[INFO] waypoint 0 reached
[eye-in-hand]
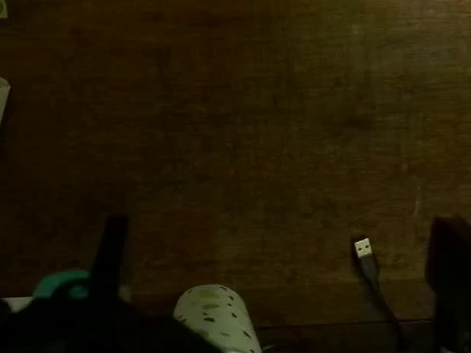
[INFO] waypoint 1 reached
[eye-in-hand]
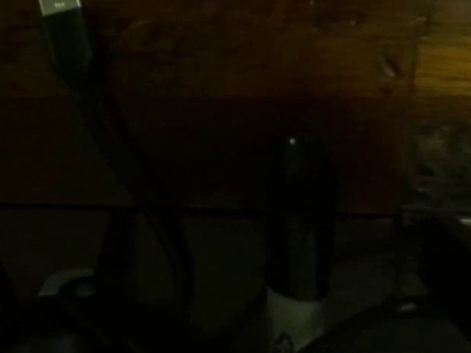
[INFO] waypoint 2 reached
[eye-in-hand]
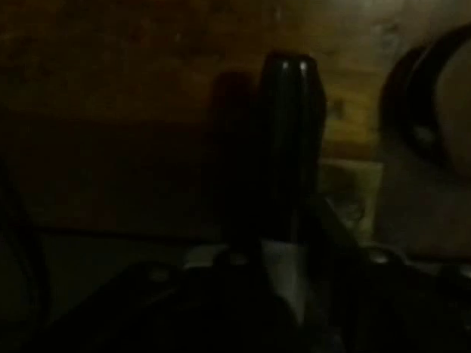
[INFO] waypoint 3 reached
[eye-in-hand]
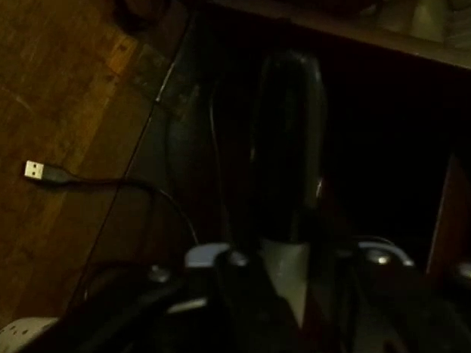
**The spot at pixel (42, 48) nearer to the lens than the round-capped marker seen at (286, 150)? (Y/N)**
N

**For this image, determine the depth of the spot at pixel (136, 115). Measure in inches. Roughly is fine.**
18

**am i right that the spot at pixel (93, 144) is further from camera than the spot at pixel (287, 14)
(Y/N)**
N

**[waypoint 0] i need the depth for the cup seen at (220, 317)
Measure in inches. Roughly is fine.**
15

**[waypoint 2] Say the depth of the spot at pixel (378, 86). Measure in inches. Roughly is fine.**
7

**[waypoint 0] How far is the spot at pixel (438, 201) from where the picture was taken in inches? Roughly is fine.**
17

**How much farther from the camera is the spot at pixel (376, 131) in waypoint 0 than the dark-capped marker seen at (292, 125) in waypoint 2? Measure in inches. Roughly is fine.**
10

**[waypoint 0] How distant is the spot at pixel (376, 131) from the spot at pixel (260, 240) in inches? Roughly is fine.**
5

